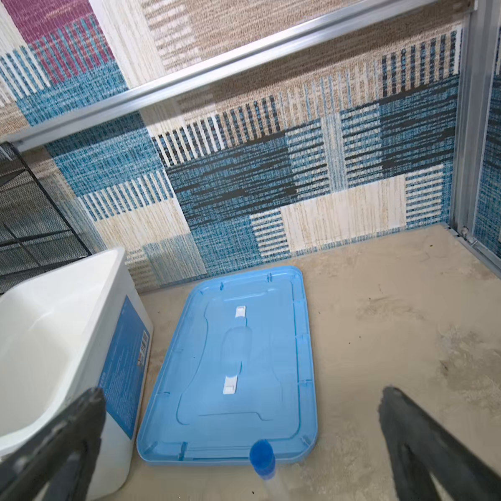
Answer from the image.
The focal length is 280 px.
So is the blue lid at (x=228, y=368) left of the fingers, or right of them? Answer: Left
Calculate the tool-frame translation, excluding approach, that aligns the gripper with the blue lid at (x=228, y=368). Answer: 20 mm to the left, 271 mm down
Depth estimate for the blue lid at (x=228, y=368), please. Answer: 443 mm
